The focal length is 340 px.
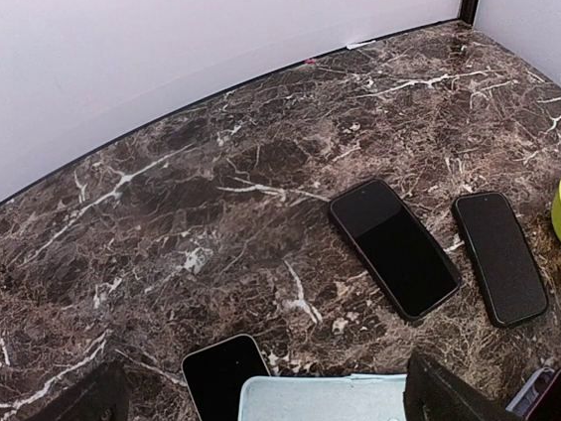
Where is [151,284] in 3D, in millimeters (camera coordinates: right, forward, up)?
(-132, 329, -77)

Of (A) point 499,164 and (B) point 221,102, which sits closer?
(A) point 499,164

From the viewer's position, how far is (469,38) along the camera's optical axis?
0.564 m

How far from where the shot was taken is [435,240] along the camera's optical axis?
318mm

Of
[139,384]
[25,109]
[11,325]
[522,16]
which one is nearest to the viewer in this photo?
[139,384]

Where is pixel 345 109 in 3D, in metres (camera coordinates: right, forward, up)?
(0.090, 0.453, 0.138)

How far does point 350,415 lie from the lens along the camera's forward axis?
0.239m

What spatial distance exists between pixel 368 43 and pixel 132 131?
0.438m

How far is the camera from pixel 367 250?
324 millimetres

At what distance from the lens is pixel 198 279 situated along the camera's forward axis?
1.080 feet

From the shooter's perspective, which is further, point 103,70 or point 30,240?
point 103,70

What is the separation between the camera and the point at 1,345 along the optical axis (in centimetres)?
28.8

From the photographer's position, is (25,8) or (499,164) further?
(499,164)

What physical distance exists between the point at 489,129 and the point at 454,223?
0.185 m

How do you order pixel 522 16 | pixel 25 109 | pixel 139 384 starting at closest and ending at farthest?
1. pixel 139 384
2. pixel 25 109
3. pixel 522 16

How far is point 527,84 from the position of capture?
0.474 metres

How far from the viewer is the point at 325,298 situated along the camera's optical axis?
1.016ft

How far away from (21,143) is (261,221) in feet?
1.240

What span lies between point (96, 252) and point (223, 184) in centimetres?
17.2

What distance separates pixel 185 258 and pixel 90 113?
0.274 meters

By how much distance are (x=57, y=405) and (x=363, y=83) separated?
51.9cm

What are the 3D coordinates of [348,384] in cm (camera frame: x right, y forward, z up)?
(5.7, 25.3, -14.3)

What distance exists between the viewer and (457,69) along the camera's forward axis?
502 millimetres
